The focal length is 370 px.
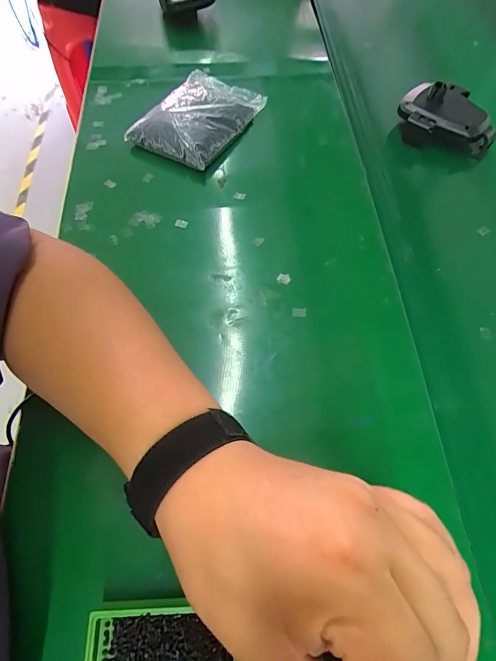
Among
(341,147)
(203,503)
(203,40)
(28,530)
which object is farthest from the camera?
(203,40)

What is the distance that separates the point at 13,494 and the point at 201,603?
23.7 centimetres

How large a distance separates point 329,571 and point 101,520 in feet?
0.843

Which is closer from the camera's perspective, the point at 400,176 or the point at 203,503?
the point at 203,503

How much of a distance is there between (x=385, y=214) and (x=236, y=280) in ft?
0.575

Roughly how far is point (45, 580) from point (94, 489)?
2.95 inches

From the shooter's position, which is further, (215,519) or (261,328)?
(261,328)

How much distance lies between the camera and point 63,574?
29.9 cm

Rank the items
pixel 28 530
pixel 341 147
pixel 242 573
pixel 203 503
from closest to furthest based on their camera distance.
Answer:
pixel 242 573 < pixel 203 503 < pixel 28 530 < pixel 341 147

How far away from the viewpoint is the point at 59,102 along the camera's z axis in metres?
1.403

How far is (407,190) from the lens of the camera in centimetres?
42.3

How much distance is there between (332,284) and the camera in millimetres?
351

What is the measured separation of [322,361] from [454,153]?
0.330m

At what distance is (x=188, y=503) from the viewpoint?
15.8 cm

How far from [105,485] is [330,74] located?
57.5 centimetres

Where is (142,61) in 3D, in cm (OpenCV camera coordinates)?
(-14.9, -38.1, 52.3)

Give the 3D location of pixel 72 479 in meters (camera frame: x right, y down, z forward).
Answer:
(-0.149, 0.126, 0.313)

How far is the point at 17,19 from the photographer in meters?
0.968

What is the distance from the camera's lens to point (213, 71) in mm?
514

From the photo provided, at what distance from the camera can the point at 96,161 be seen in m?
0.424

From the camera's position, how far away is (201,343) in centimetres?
33.4

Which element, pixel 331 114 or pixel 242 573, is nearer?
pixel 242 573

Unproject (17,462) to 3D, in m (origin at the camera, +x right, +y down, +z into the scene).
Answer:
(-0.191, 0.109, 0.305)
